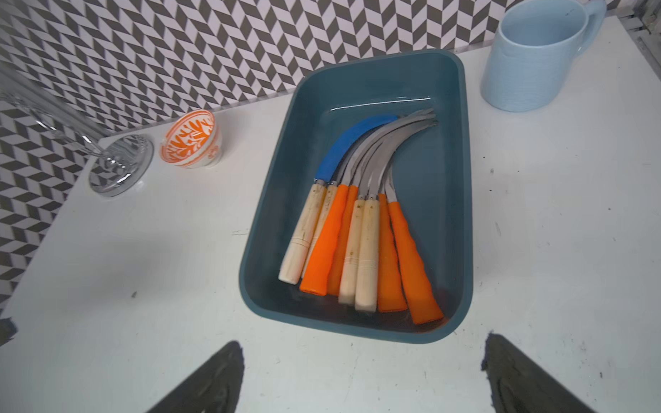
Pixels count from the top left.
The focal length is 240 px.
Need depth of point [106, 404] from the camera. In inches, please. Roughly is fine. 13 inches
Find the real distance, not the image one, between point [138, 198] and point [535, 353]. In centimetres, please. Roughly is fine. 65 centimetres
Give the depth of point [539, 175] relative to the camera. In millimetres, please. 287 millimetres
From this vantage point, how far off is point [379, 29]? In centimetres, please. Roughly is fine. 42 centimetres
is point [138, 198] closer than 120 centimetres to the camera Yes
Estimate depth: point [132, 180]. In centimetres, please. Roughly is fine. 52 centimetres
